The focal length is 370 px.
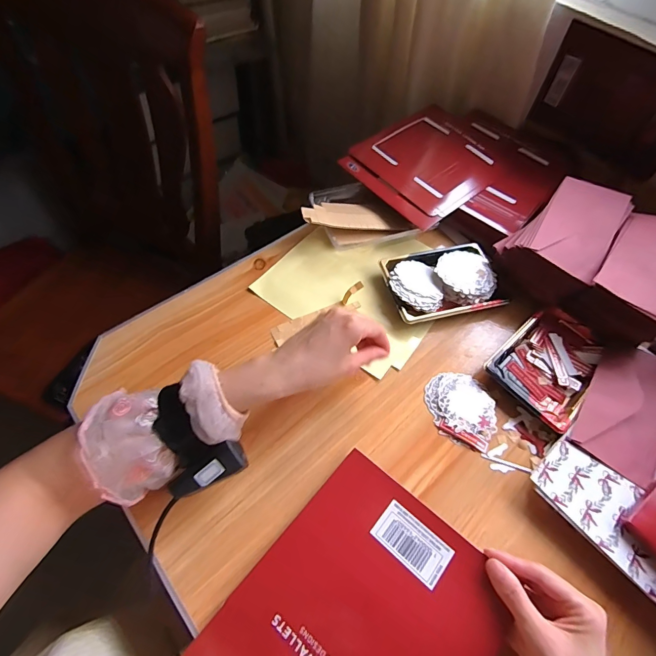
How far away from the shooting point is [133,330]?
47.5cm

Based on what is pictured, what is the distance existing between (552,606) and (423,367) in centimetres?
25.8

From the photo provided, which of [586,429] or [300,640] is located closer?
[300,640]

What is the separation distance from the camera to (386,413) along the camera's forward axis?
17.68 inches

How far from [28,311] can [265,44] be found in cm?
87.4

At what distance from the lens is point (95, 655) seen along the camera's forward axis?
333mm

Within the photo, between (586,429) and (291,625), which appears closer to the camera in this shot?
(291,625)

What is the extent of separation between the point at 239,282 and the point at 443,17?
58.1cm

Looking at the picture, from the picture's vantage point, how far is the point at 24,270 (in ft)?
3.552

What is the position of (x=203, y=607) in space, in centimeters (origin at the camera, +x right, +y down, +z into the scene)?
(-11.2, 25.3, 33.8)

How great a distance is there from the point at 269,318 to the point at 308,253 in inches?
5.16

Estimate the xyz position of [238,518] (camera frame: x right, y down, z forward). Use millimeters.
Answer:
(-90, 193, 377)

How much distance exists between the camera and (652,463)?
1.371ft

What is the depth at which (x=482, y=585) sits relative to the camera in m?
0.335

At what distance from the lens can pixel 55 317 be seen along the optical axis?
36.03 inches

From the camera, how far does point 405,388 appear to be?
0.468m

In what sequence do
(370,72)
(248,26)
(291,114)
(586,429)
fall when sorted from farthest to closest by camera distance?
(291,114)
(248,26)
(370,72)
(586,429)

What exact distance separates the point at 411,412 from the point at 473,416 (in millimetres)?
74

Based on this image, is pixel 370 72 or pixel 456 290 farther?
pixel 370 72

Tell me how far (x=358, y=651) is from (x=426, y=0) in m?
0.891

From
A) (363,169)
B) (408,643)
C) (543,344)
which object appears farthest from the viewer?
(363,169)

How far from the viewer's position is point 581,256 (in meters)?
0.499

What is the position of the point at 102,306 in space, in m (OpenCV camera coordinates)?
(-0.600, -0.058, 0.991)
